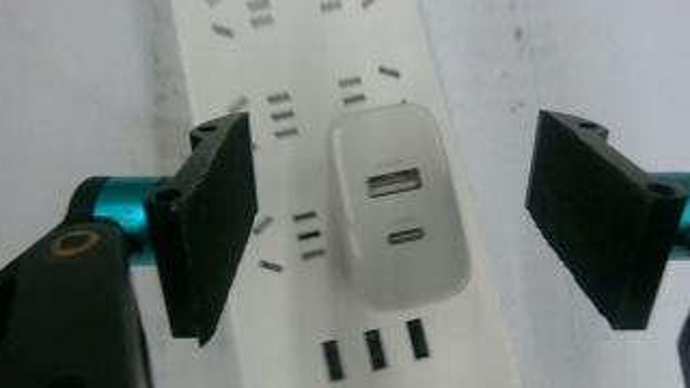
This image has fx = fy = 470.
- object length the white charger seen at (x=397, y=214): 2.6 inches
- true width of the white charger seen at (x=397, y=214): 1.6 inches
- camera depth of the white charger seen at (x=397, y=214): 6.2 inches
